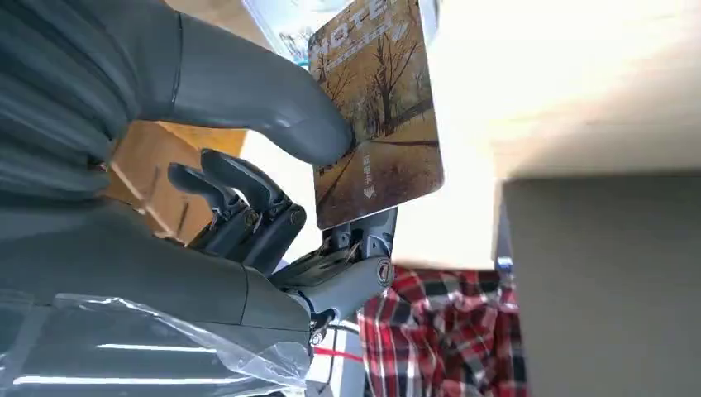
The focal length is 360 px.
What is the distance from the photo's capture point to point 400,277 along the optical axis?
0.607 meters

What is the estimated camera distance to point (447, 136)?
0.952 ft
